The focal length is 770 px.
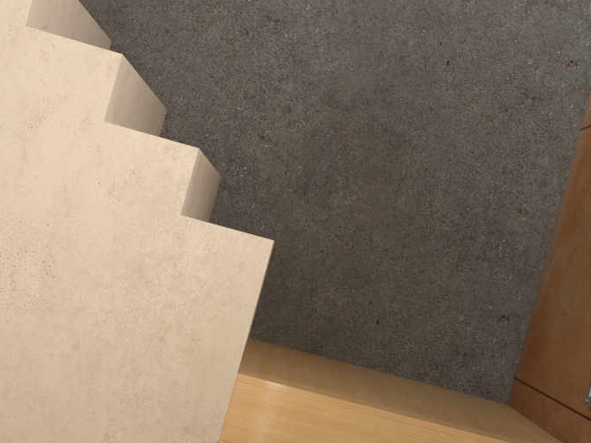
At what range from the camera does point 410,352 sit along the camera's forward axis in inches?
112

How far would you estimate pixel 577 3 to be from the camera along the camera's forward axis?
2891 mm

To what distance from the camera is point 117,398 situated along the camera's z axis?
2.01 m

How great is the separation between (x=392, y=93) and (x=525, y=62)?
52cm

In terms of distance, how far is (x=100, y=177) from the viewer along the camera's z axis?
6.67 ft

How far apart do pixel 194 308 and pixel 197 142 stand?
3.18ft

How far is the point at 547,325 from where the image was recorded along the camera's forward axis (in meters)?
2.65

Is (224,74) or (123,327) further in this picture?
(224,74)

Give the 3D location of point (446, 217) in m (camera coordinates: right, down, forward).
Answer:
(0.56, -0.02, 2.85)

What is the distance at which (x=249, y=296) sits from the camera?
6.66ft

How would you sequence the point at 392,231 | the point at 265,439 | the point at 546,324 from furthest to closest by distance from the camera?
the point at 392,231
the point at 546,324
the point at 265,439

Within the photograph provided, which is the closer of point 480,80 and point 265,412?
point 265,412

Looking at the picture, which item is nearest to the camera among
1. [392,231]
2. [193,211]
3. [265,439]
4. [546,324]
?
[265,439]

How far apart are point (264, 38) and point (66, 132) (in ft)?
3.44

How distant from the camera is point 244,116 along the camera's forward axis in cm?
285

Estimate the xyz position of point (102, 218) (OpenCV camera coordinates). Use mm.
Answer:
(-495, -6, 2029)

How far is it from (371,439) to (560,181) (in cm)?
138

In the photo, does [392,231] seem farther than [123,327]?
Yes

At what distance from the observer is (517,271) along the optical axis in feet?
9.36

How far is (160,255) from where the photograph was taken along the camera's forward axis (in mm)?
2029

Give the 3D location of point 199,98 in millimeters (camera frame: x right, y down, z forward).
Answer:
(-344, -443, 2847)

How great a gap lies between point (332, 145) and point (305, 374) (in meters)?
0.93

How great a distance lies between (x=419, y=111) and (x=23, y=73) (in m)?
1.42
